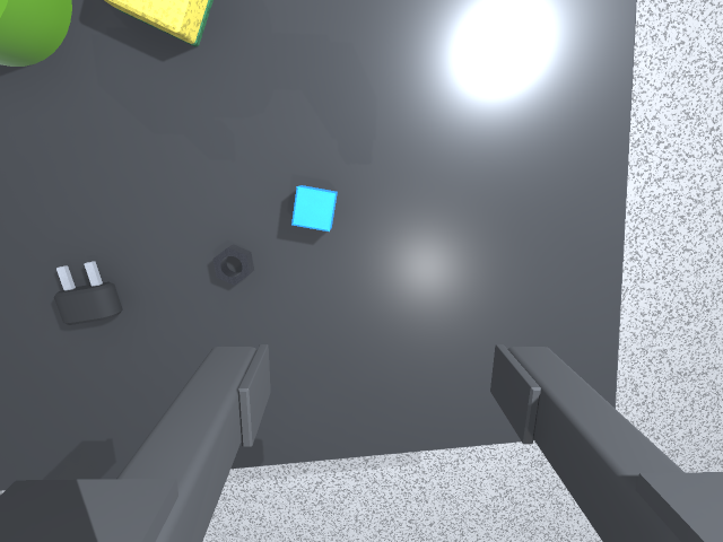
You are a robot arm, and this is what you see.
Query: Tell me how far into the scene the plug at 86,297 sits, measured from the camera.
A) 18 cm
B) 51 cm
C) 30 cm
D) 10 cm
Result: C
Query: What's the distance from my viewpoint to the nut at 225,269?
A) 225 cm
B) 60 cm
C) 31 cm
D) 116 cm
Result: C
Query: Distance of the block at 314,208 from the lens?
A) 48 cm
B) 28 cm
C) 16 cm
Result: B
Query: How much farther off is the surface at 444,541 than the surface at 618,15?
A) 153 cm
B) 228 cm
C) 102 cm
D) 69 cm
Result: C
